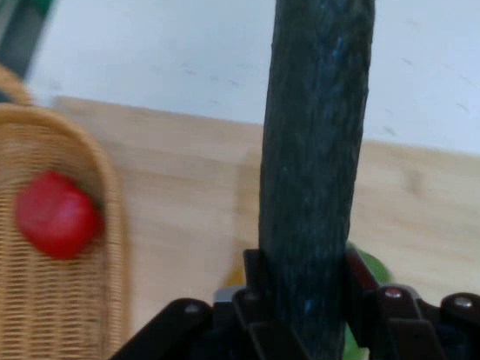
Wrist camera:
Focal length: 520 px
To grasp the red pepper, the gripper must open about 7.5 cm.
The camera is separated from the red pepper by 44.4 cm.
